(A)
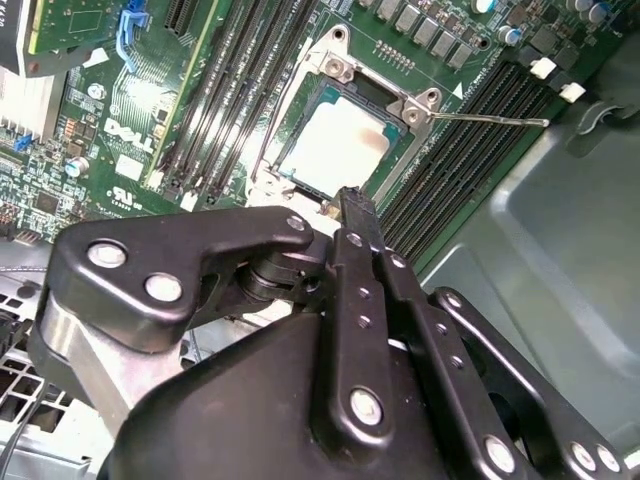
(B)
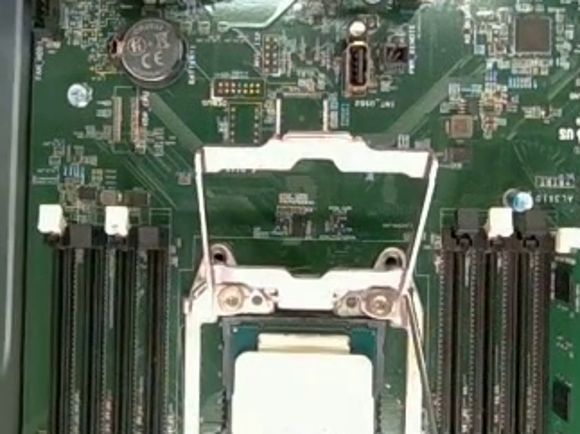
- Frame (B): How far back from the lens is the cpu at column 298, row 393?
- 223 mm
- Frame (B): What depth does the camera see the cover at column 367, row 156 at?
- 179 mm
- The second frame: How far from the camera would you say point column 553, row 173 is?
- 230 mm
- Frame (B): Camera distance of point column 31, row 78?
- 229 mm
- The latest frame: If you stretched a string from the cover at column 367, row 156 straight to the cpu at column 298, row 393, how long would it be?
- 84 mm
